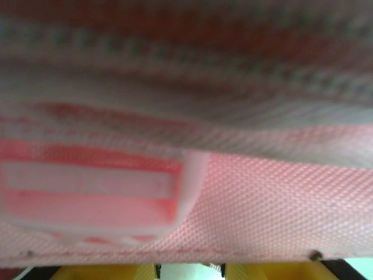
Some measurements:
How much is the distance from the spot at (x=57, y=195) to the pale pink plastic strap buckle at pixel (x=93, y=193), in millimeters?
9 mm.
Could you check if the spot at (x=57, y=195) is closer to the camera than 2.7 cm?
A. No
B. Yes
A
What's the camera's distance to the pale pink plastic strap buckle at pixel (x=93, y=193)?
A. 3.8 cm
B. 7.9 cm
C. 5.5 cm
C
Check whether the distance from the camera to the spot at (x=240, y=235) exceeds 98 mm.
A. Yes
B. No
B
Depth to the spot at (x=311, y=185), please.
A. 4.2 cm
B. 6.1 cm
B
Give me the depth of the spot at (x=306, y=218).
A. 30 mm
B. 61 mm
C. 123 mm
B
